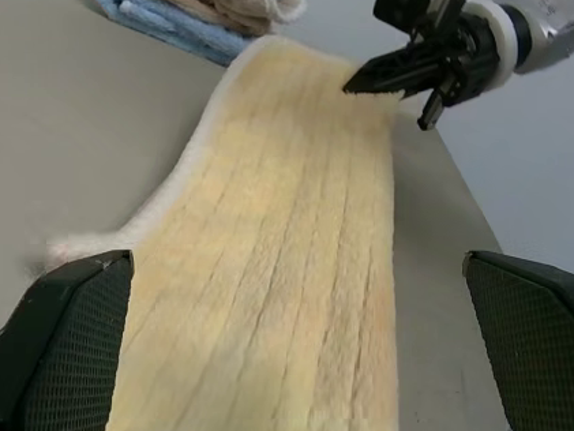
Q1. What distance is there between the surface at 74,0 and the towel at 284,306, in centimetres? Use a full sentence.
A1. Going straight from the surface at 74,0 to the towel at 284,306 covers 42.2 centimetres.

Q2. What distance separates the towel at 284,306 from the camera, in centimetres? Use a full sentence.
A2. The range from the camera to the towel at 284,306 is 21.4 centimetres.

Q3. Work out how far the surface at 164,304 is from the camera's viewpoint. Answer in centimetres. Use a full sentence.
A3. Looking through the camera, the surface at 164,304 is about 18.6 centimetres away.

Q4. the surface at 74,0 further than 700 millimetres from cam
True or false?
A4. false

